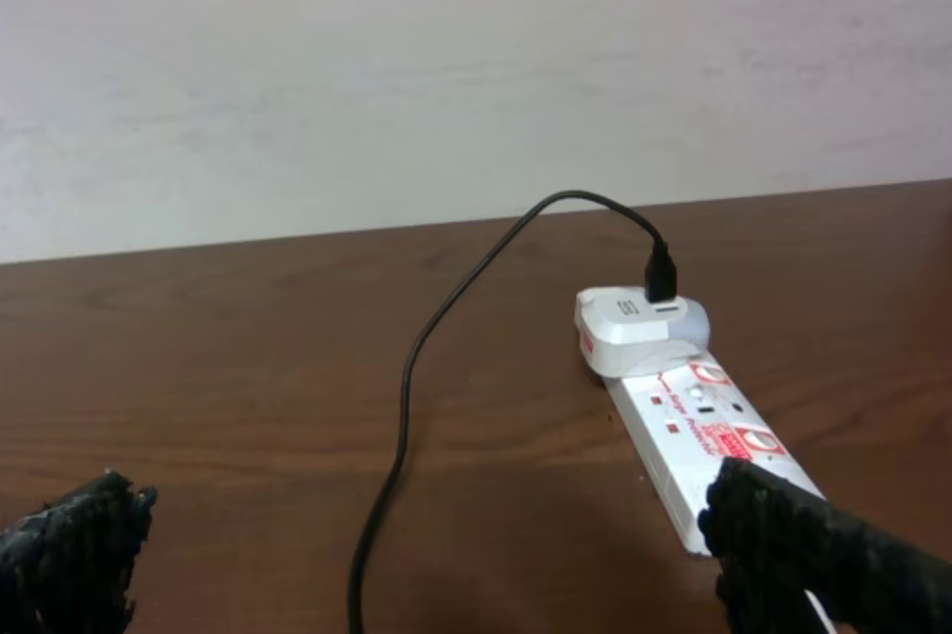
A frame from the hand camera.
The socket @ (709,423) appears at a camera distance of thirty centimetres.
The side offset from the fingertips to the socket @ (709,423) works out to sixteen centimetres right.
